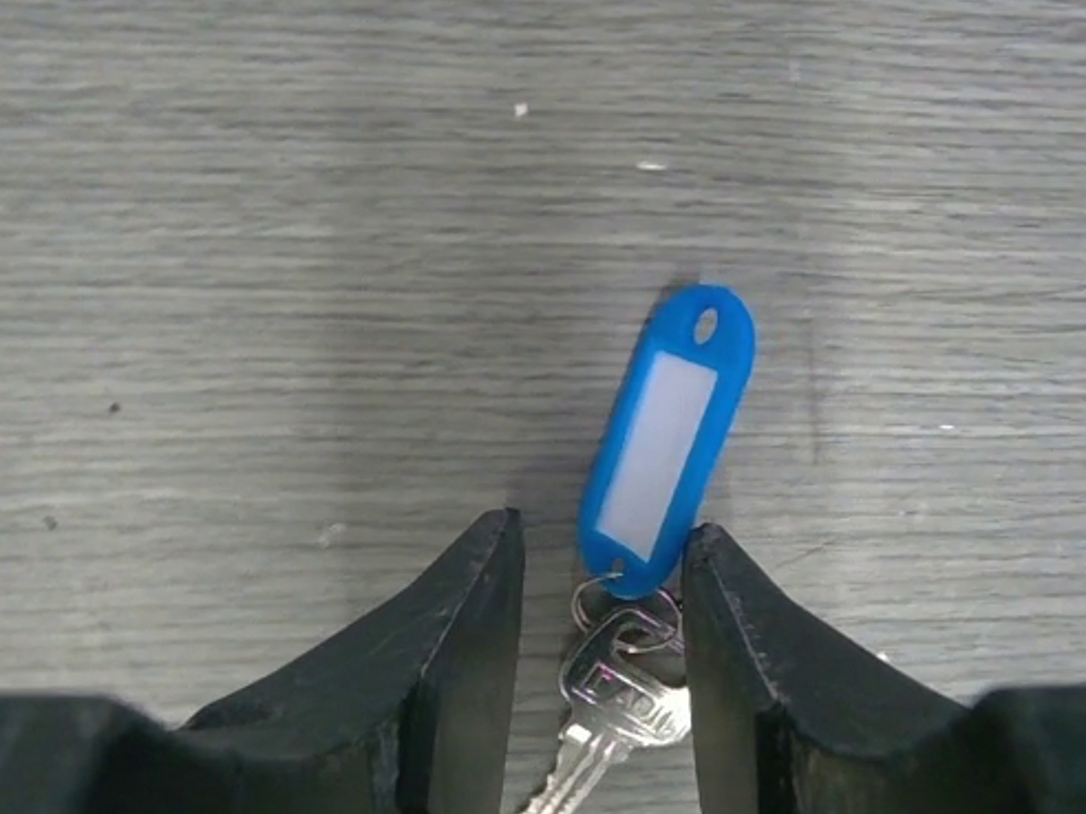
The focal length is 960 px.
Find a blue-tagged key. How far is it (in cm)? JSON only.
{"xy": [689, 367], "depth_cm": 14.8}
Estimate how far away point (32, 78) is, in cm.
13.8
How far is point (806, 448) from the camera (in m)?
0.16
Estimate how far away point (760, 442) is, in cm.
15.6
